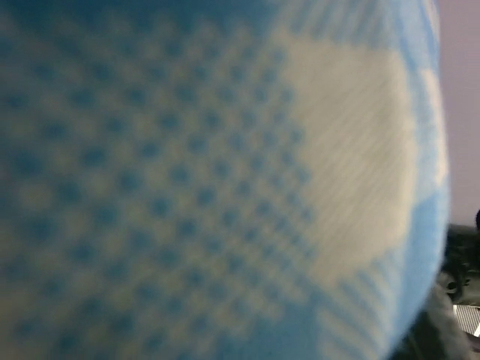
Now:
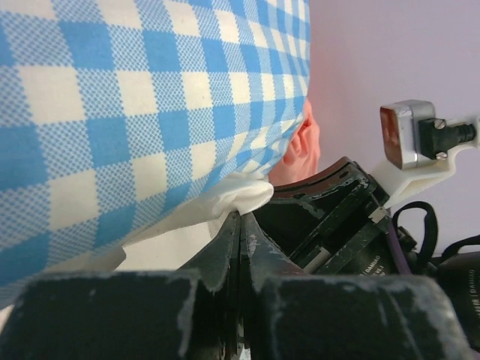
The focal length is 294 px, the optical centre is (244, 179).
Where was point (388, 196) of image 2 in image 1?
moved
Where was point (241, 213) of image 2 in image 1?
moved
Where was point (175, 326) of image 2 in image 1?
on the gripper
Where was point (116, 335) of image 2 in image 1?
on the gripper
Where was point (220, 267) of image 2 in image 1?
on the gripper
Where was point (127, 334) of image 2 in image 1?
on the gripper
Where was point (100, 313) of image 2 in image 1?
on the gripper
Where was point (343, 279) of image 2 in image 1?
on the gripper
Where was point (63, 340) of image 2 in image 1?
on the gripper
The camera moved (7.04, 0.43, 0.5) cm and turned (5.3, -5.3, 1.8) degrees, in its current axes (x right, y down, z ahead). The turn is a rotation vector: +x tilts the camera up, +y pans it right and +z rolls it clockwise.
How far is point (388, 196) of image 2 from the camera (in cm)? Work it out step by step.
In image 1: it moved, so can't triangulate
Depth ~ 19.0 cm
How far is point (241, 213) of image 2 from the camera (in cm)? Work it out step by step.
In image 1: it moved, so can't triangulate
Depth ~ 13.8 cm
